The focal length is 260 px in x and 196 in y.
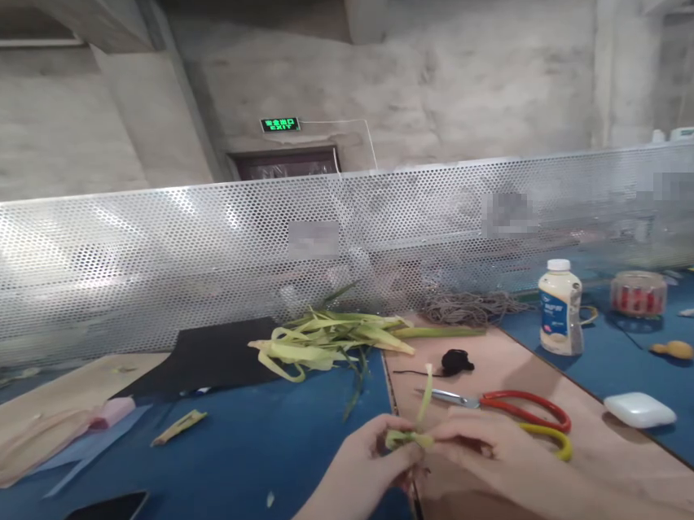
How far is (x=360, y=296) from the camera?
679 mm

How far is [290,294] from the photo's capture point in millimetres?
695

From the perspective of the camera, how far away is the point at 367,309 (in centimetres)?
69.2

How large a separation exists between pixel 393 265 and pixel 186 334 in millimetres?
574

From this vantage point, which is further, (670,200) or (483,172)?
(670,200)

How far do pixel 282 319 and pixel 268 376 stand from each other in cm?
21.1

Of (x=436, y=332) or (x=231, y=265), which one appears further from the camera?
(x=231, y=265)

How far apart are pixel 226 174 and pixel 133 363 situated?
2415 millimetres

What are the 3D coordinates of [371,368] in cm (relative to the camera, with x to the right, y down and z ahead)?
(4.6, 26.5, 47.3)

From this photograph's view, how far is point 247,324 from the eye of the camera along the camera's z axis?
2.306 ft

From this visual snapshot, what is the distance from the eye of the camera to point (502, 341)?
1.540 feet

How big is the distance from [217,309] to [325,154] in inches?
93.00

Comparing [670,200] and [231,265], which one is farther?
[670,200]

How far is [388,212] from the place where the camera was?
0.614 metres

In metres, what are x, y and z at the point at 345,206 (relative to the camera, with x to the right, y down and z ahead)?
(0.000, -0.170, 0.616)

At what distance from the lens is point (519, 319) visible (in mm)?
528

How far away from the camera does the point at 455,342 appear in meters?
0.505

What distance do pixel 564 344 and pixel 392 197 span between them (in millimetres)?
516

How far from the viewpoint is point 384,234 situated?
632mm

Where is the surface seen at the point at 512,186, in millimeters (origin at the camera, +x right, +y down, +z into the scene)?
(426, -254, 595)

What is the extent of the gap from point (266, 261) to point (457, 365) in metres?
0.513
